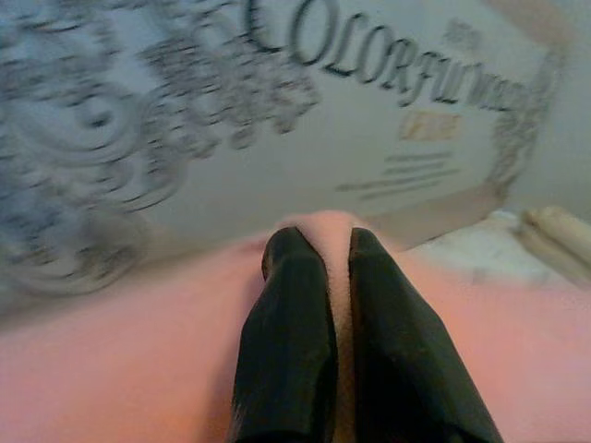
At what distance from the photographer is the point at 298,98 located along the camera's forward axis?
1.130 ft

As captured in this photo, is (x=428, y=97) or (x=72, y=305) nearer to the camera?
(x=72, y=305)

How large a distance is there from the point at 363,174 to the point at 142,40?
33.1cm

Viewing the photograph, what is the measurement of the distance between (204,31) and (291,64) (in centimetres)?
8.7

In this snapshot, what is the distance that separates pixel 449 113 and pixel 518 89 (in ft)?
0.746

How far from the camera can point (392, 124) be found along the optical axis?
47.8 centimetres

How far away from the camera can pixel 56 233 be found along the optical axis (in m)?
0.247

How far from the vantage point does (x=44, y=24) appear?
192 millimetres

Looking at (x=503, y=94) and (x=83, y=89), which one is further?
(x=503, y=94)

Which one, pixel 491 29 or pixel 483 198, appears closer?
pixel 491 29

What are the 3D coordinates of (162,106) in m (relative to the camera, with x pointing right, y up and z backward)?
(-0.092, 0.076, -0.257)

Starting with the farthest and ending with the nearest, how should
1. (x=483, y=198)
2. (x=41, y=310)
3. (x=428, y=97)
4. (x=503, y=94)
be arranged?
1. (x=483, y=198)
2. (x=503, y=94)
3. (x=428, y=97)
4. (x=41, y=310)

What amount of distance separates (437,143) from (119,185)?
0.510 metres

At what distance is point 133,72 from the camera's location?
0.233 m

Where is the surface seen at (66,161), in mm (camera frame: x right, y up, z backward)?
(-141, 34, -229)

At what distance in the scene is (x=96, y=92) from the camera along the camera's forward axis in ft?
0.731

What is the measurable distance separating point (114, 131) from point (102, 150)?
15mm

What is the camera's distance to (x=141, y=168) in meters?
0.269

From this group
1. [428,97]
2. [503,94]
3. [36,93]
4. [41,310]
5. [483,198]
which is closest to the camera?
[36,93]

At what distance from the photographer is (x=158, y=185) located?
0.939ft

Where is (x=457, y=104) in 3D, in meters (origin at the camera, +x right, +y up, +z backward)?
(0.249, 0.173, -0.576)

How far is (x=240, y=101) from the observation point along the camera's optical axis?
302 mm

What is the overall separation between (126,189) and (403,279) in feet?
0.807
